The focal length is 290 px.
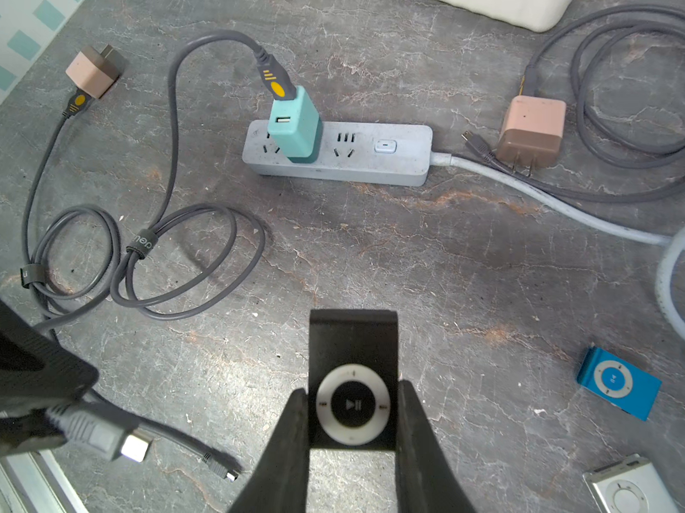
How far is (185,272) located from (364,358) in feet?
0.87

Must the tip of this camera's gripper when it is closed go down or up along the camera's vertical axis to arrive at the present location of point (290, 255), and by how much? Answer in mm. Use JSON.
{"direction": "up", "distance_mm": 49}

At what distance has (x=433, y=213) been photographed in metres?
0.25

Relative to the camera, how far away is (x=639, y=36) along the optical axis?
24.6cm

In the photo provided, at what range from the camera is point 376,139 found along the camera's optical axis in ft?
0.81

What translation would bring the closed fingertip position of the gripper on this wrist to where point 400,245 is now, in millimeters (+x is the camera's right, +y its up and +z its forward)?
(50, 58, 158)

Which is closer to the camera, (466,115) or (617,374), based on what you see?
(617,374)

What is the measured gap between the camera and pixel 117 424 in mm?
91

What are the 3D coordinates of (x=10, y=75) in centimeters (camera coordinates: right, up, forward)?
(-53.5, 27.3, 46.0)

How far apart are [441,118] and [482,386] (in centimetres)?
22.1

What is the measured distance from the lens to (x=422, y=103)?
0.28m

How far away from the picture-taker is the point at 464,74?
273 mm

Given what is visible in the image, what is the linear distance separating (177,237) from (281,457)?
293mm

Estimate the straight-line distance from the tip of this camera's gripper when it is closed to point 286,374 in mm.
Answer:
172

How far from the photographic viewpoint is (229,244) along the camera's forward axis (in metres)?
0.28

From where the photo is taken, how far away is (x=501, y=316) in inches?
8.97

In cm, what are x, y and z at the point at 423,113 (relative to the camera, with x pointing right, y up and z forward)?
(7.8, 12.9, 27.4)

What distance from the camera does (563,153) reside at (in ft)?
0.79

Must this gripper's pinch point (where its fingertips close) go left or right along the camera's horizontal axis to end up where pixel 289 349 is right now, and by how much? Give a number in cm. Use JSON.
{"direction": "left", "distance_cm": 4.8}

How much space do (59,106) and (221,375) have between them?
41.5 cm

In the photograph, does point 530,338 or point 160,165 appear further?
point 160,165

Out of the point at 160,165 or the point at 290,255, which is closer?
the point at 290,255

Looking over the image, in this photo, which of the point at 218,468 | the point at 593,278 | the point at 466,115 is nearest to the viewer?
the point at 593,278

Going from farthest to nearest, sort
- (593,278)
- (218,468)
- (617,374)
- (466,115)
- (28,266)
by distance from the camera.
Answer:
1. (28,266)
2. (466,115)
3. (218,468)
4. (593,278)
5. (617,374)

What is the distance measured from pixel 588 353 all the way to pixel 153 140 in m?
0.47

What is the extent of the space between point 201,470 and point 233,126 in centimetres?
31.4

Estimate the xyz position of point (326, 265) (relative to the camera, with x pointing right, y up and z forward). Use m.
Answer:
(-0.015, -0.007, 0.265)
